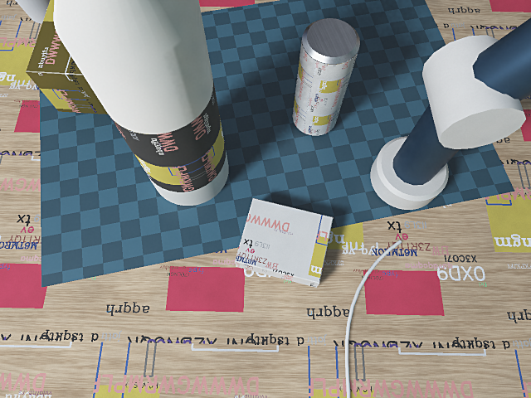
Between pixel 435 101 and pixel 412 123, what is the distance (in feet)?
0.61

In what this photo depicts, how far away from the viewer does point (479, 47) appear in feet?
0.96

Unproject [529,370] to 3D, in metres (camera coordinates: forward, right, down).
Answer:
(0.388, 0.255, 0.165)

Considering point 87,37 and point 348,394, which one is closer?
point 87,37

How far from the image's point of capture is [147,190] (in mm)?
453

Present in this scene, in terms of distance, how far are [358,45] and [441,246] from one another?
0.23 m

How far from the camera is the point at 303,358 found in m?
0.39

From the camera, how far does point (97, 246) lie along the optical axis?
0.43 meters

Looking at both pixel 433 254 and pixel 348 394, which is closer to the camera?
pixel 348 394

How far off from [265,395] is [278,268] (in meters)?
0.12

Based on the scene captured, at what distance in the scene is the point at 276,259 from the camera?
0.40 meters

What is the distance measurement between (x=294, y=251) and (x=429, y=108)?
0.589 feet

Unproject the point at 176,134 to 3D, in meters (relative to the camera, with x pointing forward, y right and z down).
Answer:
(0.309, -0.069, -0.049)

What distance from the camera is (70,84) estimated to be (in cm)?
43.7

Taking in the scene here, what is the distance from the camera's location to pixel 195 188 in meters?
0.41

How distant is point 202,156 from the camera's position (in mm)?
359

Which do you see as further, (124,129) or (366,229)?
(366,229)
